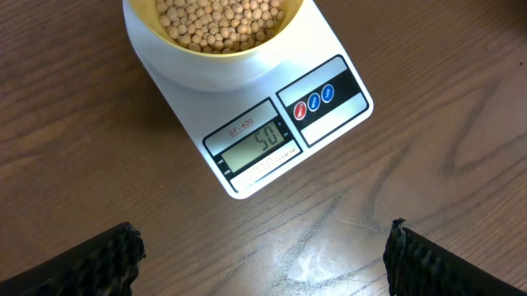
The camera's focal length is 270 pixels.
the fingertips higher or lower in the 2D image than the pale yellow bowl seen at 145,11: Lower
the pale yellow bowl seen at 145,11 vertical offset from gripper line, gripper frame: 76 mm up
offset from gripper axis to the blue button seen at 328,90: 54 mm to the right, 16 mm up
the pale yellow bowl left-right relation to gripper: Left
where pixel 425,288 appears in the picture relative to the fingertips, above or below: Below
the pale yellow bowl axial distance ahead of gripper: 116 mm
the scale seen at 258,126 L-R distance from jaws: 5 mm to the left
